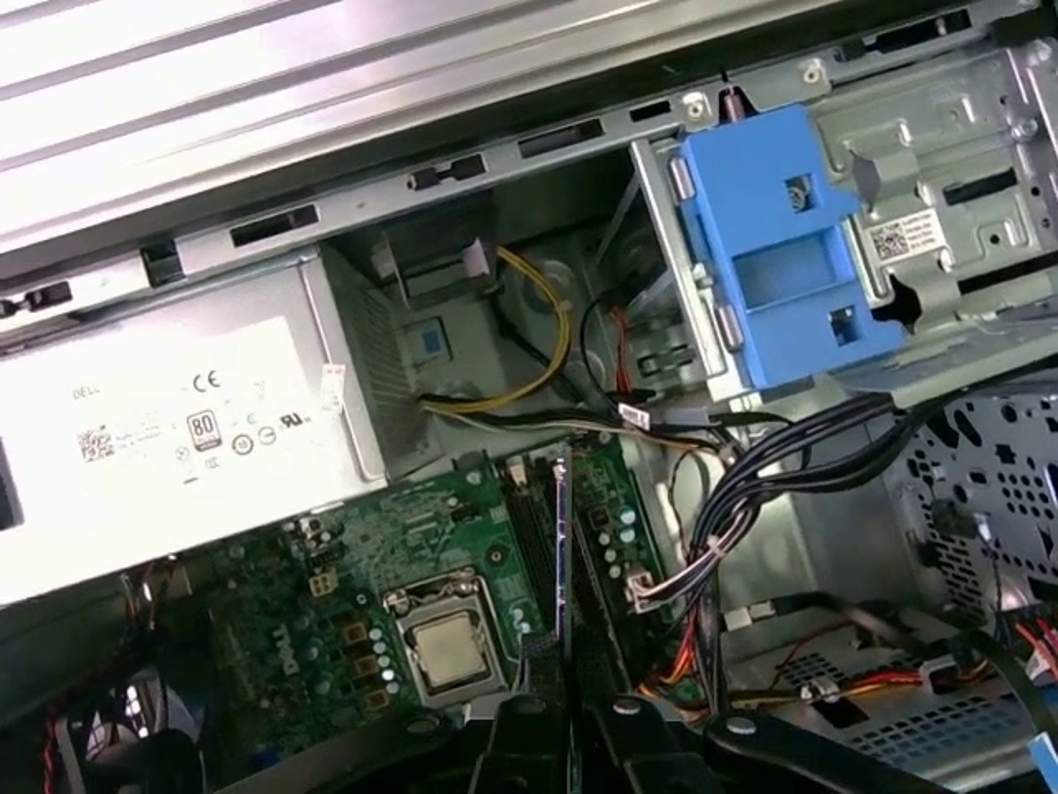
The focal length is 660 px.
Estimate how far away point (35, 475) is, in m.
0.206
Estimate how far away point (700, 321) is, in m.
0.202
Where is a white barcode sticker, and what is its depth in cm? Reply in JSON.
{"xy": [913, 235], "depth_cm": 20.7}
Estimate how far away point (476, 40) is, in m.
0.190
